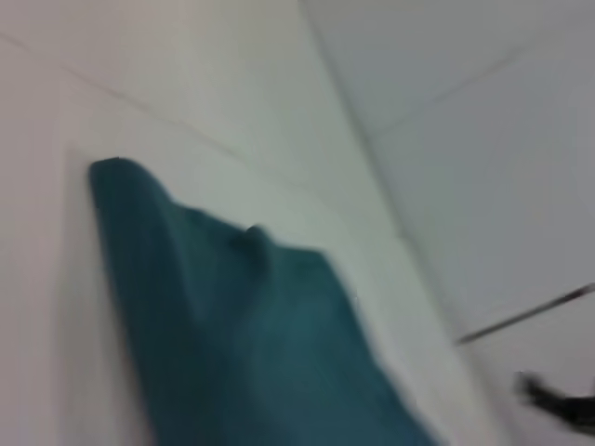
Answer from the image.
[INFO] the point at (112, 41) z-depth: 43 centimetres
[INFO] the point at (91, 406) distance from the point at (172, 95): 28 centimetres
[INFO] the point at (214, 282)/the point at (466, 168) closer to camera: The point at (214, 282)
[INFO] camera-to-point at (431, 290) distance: 79 centimetres
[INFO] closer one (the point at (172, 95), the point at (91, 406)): The point at (91, 406)
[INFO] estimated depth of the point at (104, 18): 44 centimetres
